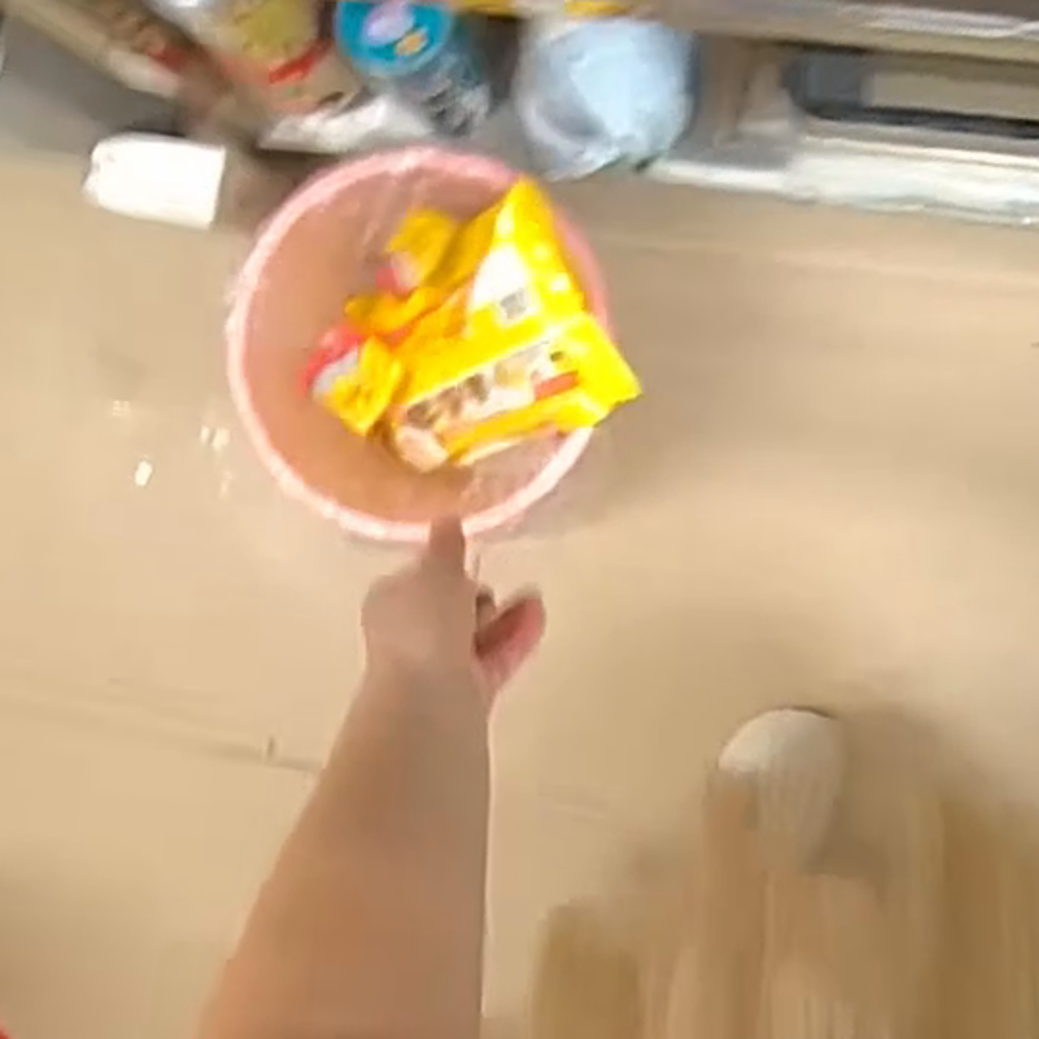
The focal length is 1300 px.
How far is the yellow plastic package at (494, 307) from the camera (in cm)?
97.4
